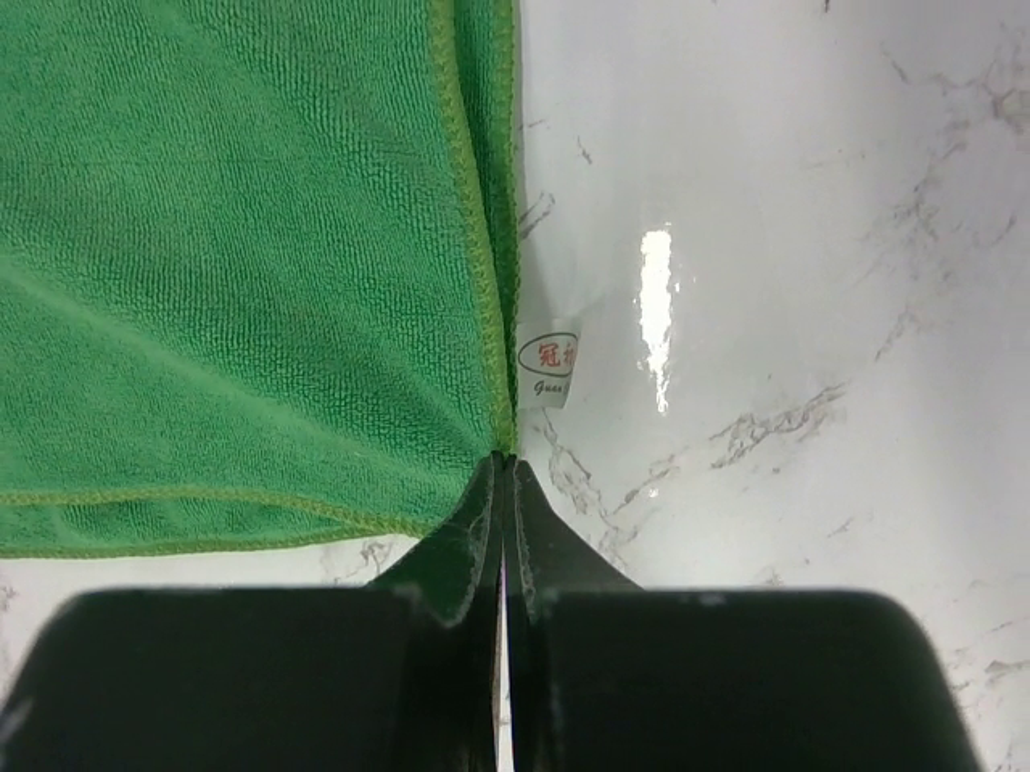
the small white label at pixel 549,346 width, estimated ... 0.015 m
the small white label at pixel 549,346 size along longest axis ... 0.023 m
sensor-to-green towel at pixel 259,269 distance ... 0.162 m
